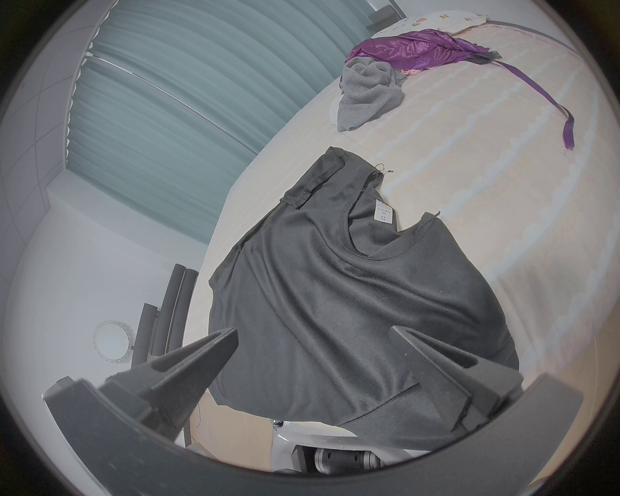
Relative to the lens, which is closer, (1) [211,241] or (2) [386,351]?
(2) [386,351]

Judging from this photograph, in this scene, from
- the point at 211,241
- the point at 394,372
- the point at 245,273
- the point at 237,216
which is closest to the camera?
the point at 394,372

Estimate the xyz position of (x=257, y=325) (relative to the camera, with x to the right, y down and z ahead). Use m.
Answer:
(-0.092, 0.135, 0.270)

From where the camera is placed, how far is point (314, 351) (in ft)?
0.545

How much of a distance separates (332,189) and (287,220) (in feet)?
0.371

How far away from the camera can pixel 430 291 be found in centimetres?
11.6

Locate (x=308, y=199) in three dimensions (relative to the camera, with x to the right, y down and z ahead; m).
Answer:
(-0.003, -0.099, 0.328)

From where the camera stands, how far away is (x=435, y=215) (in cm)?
14.4

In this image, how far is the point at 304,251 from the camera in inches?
10.20

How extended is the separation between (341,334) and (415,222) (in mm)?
144

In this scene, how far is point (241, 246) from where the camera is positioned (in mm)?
460

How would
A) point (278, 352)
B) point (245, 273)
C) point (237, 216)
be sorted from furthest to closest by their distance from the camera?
point (237, 216), point (245, 273), point (278, 352)

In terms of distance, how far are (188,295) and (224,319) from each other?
2059mm

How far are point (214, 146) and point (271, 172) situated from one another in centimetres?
122.9

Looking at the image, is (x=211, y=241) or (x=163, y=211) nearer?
(x=211, y=241)

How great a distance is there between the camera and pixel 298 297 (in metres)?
0.229

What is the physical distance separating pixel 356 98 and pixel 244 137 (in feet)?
4.682

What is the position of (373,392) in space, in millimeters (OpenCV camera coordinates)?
(55, 126, 112)

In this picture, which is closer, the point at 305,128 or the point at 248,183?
the point at 305,128

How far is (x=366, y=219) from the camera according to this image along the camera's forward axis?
0.206m

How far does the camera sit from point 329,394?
0.452ft

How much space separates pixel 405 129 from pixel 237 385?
54.4 cm

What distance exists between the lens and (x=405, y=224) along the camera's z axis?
0.171 metres
